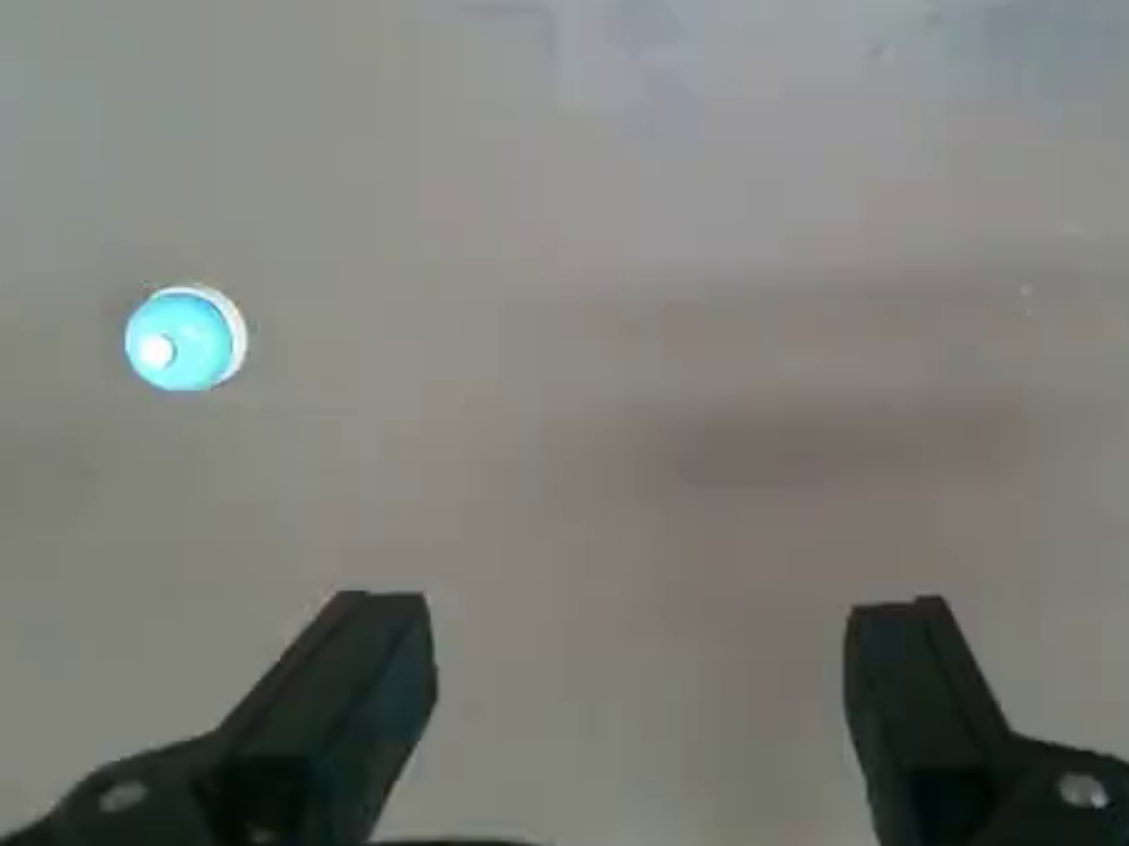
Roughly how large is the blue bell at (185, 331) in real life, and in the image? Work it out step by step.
Real size ≈ 6.0 cm
Endpoints: (185, 286), (185, 389)
Size in pixels = 389 - 286 = 103 px
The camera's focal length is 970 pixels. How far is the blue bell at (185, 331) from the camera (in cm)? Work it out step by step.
Depth = focal length × real size / size in pixels = 970 × 6.0 / 103 = 56.5 cm
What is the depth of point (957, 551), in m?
0.580
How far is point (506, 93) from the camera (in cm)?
54.2
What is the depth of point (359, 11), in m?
0.538
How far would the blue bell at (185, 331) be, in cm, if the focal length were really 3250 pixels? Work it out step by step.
Depth = focal length × real size / size in pixels = 3250 × 6.0 / 103 = 189.3 cm
